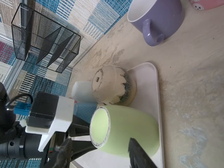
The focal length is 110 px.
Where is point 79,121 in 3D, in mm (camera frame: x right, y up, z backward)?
(-66, -70, -211)

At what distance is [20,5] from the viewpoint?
440 mm

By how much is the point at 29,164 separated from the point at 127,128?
0.869 m

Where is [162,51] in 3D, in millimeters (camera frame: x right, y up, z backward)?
(113, 68, -258)

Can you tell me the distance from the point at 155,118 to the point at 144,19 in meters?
0.179

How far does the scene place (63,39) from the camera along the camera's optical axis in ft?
2.085

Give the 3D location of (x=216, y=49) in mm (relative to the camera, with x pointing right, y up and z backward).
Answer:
(160, 50, -184)

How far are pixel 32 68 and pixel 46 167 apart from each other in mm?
940

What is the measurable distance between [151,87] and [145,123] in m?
0.082

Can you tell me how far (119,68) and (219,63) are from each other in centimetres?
16.2

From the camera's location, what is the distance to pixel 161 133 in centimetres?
19.7

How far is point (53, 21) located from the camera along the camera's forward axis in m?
0.522

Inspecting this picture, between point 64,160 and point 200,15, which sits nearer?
point 64,160

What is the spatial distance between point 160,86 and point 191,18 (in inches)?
5.44

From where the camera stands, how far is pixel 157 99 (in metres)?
0.222

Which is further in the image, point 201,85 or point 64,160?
point 201,85

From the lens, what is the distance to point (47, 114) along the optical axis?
0.113 m

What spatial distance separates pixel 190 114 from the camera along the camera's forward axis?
18.2 cm

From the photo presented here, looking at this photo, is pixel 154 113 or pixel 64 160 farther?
pixel 154 113

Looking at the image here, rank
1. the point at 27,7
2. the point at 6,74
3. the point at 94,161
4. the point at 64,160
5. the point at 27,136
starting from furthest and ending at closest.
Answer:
the point at 6,74, the point at 27,7, the point at 94,161, the point at 27,136, the point at 64,160

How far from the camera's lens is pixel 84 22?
0.561 meters

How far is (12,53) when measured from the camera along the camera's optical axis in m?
0.710

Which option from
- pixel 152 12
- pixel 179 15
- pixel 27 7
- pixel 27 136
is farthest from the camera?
pixel 27 7
